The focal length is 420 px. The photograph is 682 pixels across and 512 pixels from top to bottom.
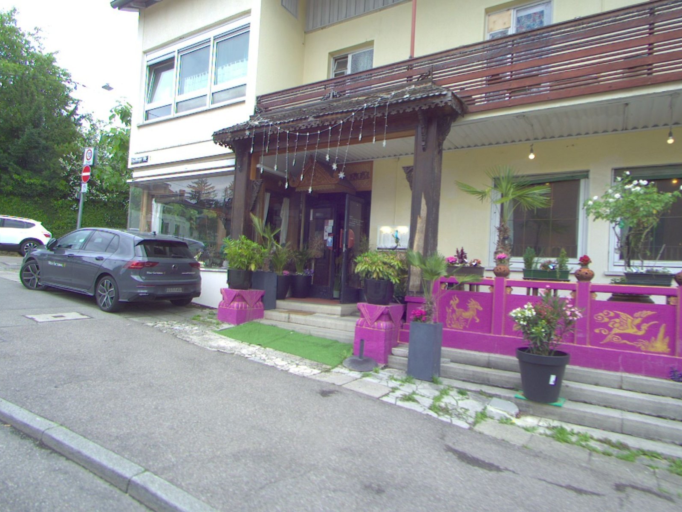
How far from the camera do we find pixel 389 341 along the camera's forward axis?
605 centimetres

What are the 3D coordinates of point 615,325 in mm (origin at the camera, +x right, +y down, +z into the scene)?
(3328, 815, 5010)

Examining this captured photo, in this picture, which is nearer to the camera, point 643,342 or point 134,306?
point 643,342

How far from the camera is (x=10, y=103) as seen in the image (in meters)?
20.5

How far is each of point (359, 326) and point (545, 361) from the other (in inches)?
102

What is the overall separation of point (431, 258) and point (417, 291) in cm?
67

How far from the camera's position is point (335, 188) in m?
8.56

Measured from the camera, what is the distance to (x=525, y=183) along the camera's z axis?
7324 mm

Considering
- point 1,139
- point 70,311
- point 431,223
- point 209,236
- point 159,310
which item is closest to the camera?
point 431,223

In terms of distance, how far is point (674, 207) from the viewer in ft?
16.8

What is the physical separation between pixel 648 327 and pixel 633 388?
0.73 m

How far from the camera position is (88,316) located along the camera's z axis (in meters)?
7.10

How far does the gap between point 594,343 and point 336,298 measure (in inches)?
238

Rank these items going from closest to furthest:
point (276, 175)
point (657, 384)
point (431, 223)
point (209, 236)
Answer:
point (657, 384) < point (431, 223) < point (276, 175) < point (209, 236)

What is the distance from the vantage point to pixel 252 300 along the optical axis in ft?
25.9

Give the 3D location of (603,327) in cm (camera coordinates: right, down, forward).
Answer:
(323, 84, 509)

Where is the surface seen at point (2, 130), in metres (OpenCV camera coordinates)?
(-16.37, -5.82, 20.88)

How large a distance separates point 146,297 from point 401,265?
4546 millimetres

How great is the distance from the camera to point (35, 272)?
8886 millimetres

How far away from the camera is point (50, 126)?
20945mm

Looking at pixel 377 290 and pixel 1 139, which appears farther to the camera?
pixel 1 139

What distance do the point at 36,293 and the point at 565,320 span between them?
9679 millimetres
